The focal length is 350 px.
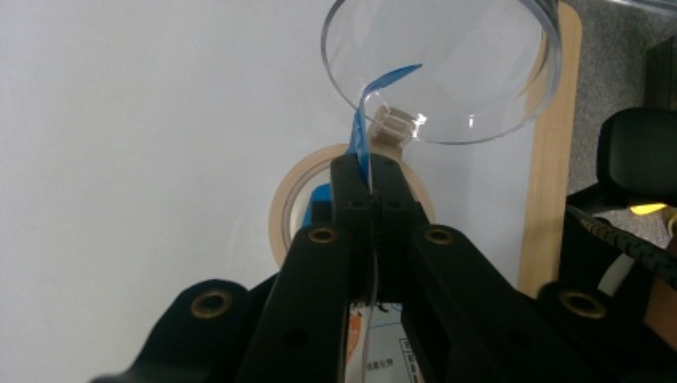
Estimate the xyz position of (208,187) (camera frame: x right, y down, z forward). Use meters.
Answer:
(-0.095, -0.003, 0.254)

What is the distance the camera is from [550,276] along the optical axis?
26.8cm

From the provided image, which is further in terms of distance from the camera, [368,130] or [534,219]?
[534,219]

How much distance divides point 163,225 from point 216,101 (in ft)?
0.33

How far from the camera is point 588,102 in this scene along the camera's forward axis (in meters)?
1.10

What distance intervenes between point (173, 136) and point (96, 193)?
6.7cm

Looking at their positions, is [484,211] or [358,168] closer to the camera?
[358,168]

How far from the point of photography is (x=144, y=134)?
0.26 m

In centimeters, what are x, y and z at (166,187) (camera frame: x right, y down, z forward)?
(-12.5, -0.3, 25.1)

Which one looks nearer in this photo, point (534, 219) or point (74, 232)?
point (74, 232)

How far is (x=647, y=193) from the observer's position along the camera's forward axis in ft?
1.07

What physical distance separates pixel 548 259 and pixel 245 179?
0.795 ft

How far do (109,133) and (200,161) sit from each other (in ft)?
0.23

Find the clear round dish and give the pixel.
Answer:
(446, 72)

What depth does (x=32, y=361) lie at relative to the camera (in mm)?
227

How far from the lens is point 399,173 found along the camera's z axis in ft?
0.38

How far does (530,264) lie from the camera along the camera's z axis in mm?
267

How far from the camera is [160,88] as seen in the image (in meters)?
0.26
